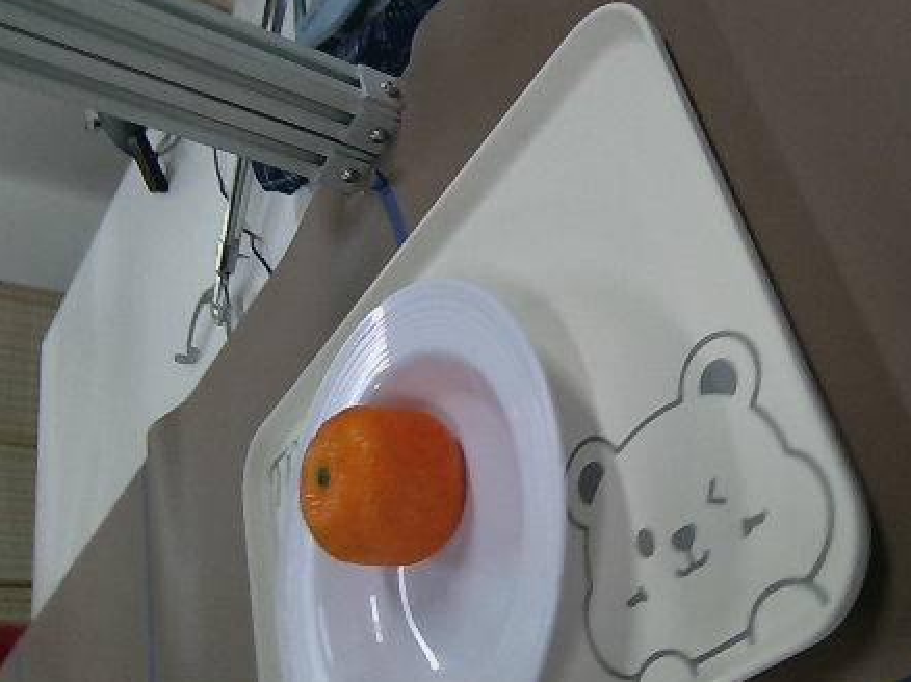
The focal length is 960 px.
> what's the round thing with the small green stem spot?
an orange
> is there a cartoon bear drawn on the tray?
Yes, there's a winking bear drawn on it.
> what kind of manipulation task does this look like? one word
pick-and-place
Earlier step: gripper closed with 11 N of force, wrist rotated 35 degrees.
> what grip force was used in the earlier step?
11 N
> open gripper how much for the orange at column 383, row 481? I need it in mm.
71
